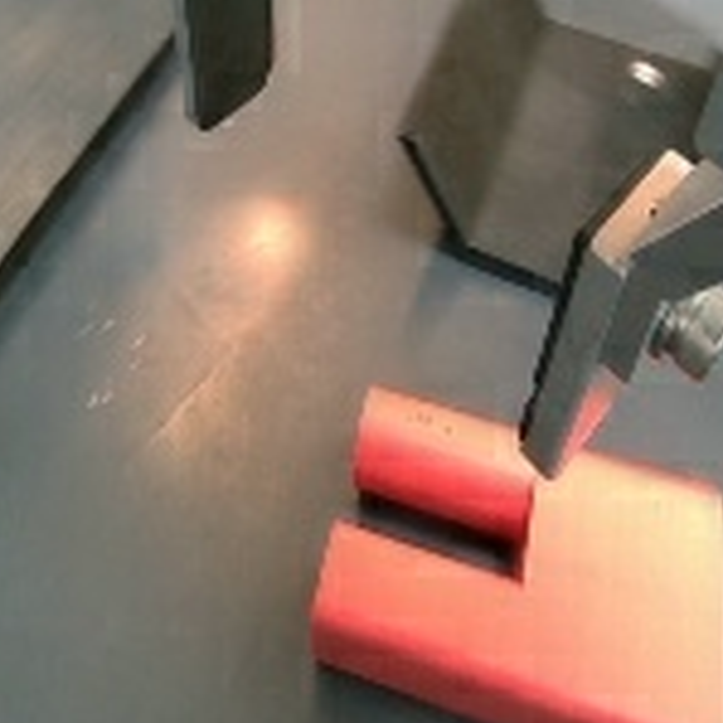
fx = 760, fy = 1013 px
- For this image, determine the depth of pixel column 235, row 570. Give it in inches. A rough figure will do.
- It's roughly 9 inches from the lens.
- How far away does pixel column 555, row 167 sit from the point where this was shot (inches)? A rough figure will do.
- Around 12 inches.
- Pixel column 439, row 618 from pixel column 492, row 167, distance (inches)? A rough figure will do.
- They're about 6 inches apart.
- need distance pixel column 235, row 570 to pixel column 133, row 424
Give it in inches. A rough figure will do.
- 2 inches
